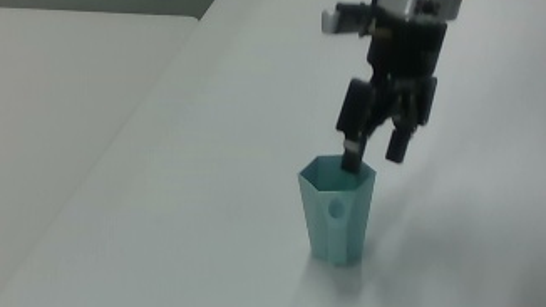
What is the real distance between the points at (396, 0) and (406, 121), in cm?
16.4
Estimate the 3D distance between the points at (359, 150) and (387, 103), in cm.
5.8
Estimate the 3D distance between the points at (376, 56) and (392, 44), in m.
0.024
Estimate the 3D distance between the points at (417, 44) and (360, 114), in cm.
9.3
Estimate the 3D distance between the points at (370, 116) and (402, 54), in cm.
7.3
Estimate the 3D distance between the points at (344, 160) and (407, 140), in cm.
10.0
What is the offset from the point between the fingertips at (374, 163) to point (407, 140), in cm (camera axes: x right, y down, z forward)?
4.1, -2.8, 1.4
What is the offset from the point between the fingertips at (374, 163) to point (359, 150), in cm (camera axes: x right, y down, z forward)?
-2.5, -1.1, -4.7
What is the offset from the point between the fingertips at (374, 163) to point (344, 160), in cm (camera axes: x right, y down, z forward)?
-4.0, -0.1, -3.9
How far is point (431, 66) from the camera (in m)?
1.082
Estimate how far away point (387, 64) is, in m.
1.077
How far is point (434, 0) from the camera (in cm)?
104.0
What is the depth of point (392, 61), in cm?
107.3
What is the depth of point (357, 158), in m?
1.108
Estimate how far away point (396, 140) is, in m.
1.176
